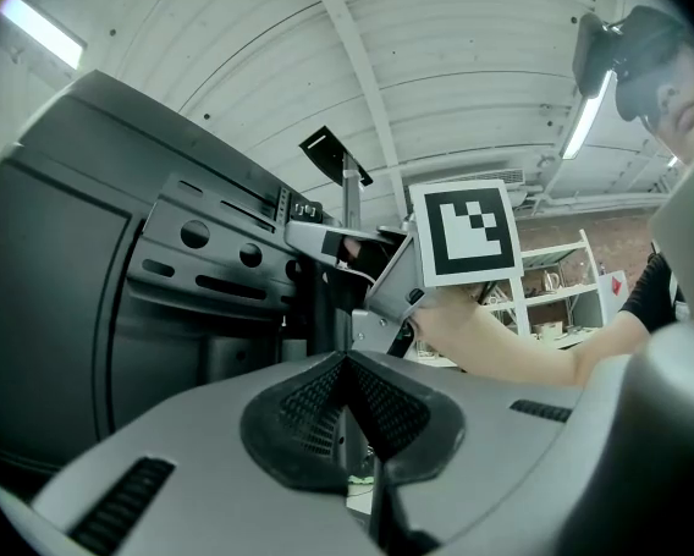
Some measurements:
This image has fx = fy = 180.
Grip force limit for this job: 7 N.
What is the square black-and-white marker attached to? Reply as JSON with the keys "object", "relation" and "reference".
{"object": "square black-and-white marker", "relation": "on", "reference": "handheld device held by the person"}

Work out how far the surface at (237, 290) is from the camera's viewpoint. Report lengths in inches. A rough figure will do. Tell me briefly.
It's 7 inches away.

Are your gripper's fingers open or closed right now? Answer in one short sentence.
My gripper's fingers look closed or nearly closed, with their tips meeting in front of the camera.

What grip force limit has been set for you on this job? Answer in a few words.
7 N

Estimate the camera's range to the metal bracket at (210, 241). Report lengths in inches. A rough figure will do. Tell me briefly.
Roughly 6 inches.

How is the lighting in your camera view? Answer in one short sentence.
The room is lit by bright ceiling tube lights, while the large dark panel on the left stays in shade.

